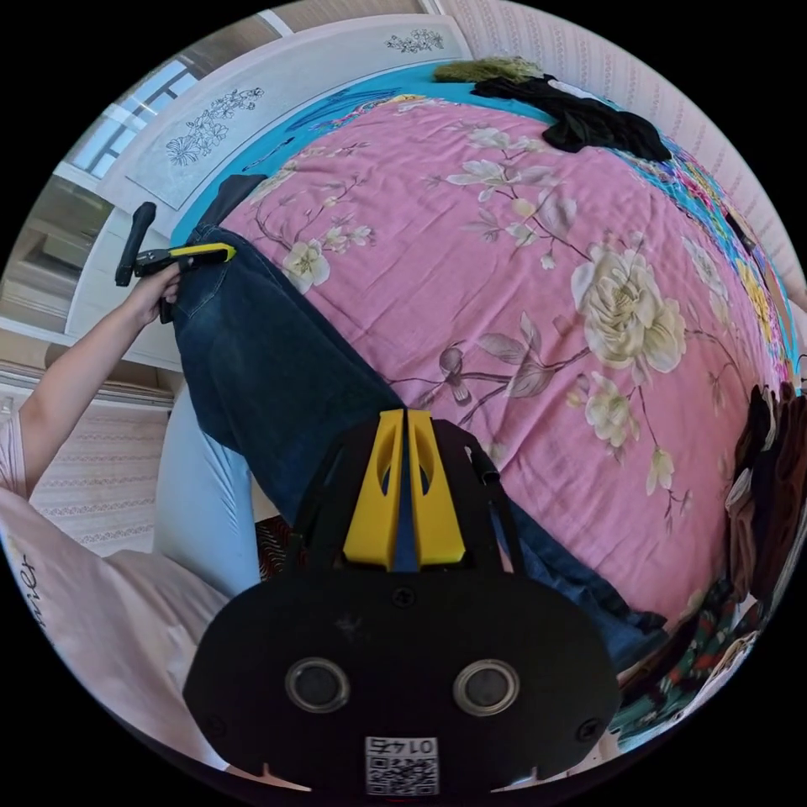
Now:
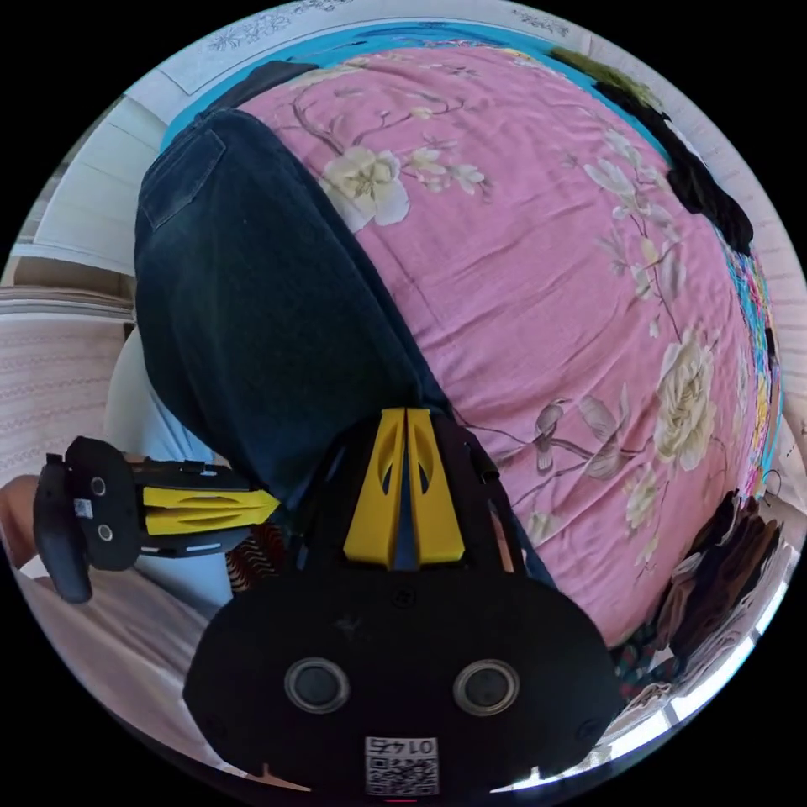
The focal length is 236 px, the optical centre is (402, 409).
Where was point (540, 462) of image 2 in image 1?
[456, 395]
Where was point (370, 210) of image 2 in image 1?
[310, 279]
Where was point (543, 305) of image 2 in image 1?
[424, 289]
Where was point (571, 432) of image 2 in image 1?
[478, 364]
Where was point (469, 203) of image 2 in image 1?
[363, 251]
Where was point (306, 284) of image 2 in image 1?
[283, 329]
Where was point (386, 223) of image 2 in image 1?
[319, 283]
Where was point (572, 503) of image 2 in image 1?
[510, 427]
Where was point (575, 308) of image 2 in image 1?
[453, 280]
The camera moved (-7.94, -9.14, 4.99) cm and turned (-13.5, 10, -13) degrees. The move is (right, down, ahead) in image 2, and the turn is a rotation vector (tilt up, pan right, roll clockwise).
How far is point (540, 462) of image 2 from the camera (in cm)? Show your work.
Match in image 1: (456, 395)
Lens distortion: too large to triangulate
Depth: about 15.2 cm
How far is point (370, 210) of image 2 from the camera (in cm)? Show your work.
Match in image 1: (310, 279)
Lens distortion: too large to triangulate
Depth: about 13.1 cm
